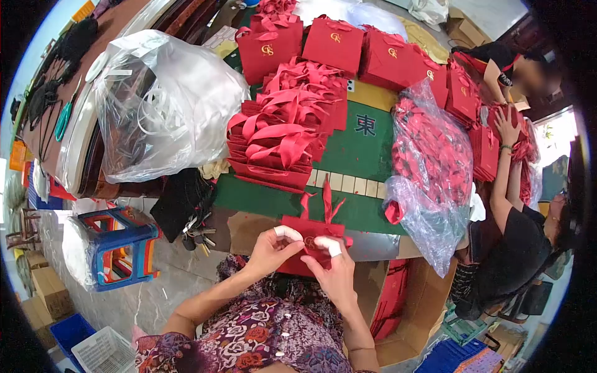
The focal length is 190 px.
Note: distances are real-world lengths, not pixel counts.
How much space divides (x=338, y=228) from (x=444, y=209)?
31.0 centimetres

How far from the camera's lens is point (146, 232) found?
0.720 m

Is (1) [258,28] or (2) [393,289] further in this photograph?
(2) [393,289]

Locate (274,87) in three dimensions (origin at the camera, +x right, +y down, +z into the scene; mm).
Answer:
(-31, -186, 332)

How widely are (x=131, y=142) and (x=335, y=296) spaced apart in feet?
1.470

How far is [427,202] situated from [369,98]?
0.314 m

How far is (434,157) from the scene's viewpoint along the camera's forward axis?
38.6cm

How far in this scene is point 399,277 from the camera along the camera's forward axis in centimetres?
68.8

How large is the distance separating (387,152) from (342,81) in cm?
21.0

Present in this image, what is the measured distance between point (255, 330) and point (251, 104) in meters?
0.394

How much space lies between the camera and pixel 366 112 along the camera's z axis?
17.92 inches

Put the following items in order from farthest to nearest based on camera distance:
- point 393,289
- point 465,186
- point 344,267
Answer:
point 393,289, point 465,186, point 344,267

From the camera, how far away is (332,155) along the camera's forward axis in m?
0.440

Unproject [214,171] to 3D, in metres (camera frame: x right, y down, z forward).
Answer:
(-0.169, -0.031, 0.404)

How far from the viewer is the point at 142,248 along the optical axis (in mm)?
688

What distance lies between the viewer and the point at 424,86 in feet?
1.130

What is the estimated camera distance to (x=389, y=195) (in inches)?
15.34

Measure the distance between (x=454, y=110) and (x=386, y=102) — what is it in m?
0.243

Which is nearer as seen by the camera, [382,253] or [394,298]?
[382,253]

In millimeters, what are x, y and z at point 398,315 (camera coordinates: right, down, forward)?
(544, 654, 679)

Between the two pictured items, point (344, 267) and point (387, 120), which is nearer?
point (344, 267)

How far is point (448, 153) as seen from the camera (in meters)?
0.365

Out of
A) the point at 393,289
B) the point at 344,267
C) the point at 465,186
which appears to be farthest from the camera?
the point at 393,289
